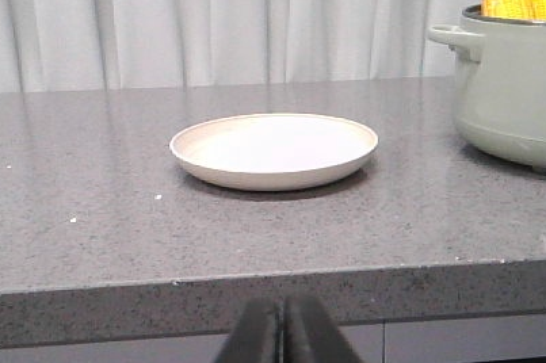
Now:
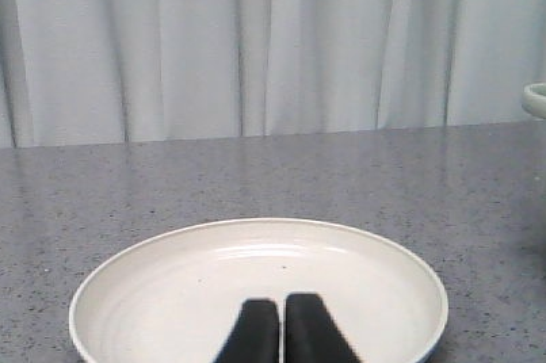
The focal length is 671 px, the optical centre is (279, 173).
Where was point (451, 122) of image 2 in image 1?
[423, 75]
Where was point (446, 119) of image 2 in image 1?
[420, 74]
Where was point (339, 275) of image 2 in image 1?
[322, 142]
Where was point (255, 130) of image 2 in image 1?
[278, 79]
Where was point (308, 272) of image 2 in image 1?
[304, 141]
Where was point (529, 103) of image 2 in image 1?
[428, 34]
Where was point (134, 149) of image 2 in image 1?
[190, 91]
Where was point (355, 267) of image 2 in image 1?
[332, 137]
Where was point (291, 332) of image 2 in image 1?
on the gripper
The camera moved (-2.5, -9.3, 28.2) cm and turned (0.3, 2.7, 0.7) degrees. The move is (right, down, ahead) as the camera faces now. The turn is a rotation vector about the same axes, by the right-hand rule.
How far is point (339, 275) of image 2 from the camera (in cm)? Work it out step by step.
In image 1: (322, 142)
Lens distortion: small
Corrected for the turn = (322, 142) rotated by (-0.3, -2.7, -0.7) degrees = (290, 145)
Parallax in y = 145 − 275 = -130 px
Pixels from centre = 145 − 173 = -28 px
Depth = (focal length × move down − pixels from centre × move ahead) ÷ parallax = (671 × (-9.3) − (-28) × 28.2) ÷ (-130) = (-6240.3 − (-789.6)) ÷ (-130) = -5450.7 ÷ (-130) = 41.9 cm
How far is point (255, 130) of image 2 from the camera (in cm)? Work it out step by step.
In image 1: (278, 79)
Lens distortion: small
Corrected for the turn = (278, 79) rotated by (-0.3, -2.7, -0.7) degrees = (245, 83)
Parallax in y = 83 − 130 = -47 px
Pixels from centre = 83 − 173 = -90 px
Depth = (focal length × move down − pixels from centre × move ahead) ÷ parallax = (671 × (-9.3) − (-90) × 28.2) ÷ (-47) = (-6240.3 − (-2538)) ÷ (-47) = -3702.3 ÷ (-47) = 78.8 cm
